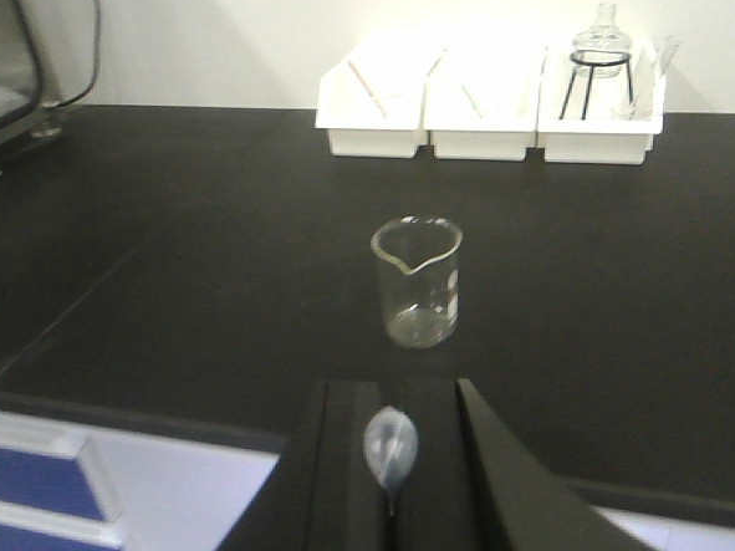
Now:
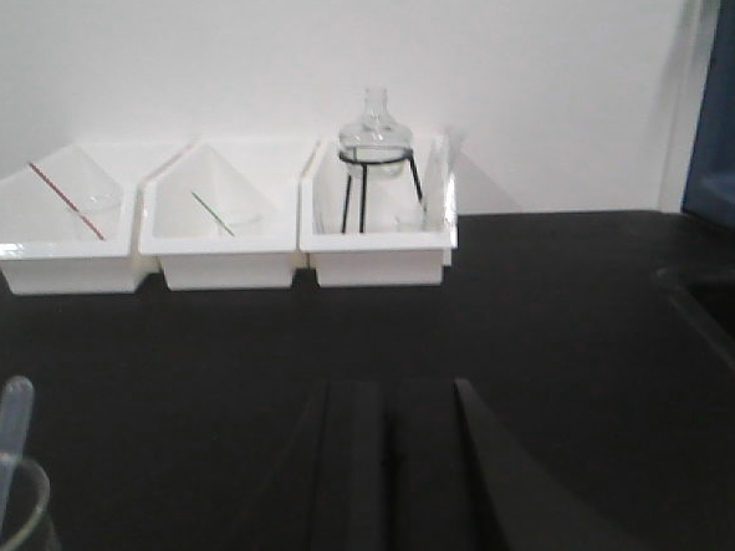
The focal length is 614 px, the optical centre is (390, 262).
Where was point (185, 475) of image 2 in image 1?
[477, 258]
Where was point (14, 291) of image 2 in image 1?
[333, 152]
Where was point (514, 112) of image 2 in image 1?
[721, 23]
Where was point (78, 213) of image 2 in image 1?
[373, 98]
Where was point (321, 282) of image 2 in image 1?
[547, 158]
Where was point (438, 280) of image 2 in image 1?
[640, 161]
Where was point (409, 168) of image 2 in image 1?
[626, 70]
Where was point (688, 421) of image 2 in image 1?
out of view
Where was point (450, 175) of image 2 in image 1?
[662, 77]
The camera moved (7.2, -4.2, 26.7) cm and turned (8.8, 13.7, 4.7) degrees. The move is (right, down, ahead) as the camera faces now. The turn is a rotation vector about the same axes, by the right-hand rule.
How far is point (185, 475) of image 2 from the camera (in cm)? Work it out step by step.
Match in image 1: (477, 258)
Lens distortion: small
Corrected for the turn = (477, 258) rotated by (-8.8, -13.7, -4.7) degrees = (333, 352)
Parallax in x = 333 − 185 = 148 px
Pixels from centre = 333 − 390 = -57 px
Depth = (focal length × move right − pixels from centre × move ahead) ÷ parallax = (614 × 7.2 − (-57) × 26.7) ÷ 148 = (4420.8 − (-1521.9)) ÷ 148 = 5942.7 ÷ 148 = 40.2 cm
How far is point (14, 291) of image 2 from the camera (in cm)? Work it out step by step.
Match in image 1: (333, 152)
Lens distortion: small
Corrected for the turn = (333, 152) rotated by (-8.8, -13.7, -4.7) degrees = (175, 256)
Parallax in x = 175 − 14 = 161 px
Pixels from centre = 175 − 390 = -215 px
Depth = (focal length × move right − pixels from centre × move ahead) ÷ parallax = (614 × 7.2 − (-215) × 26.7) ÷ 161 = (4420.8 − (-5740.5)) ÷ 161 = 10161.3 ÷ 161 = 63.1 cm
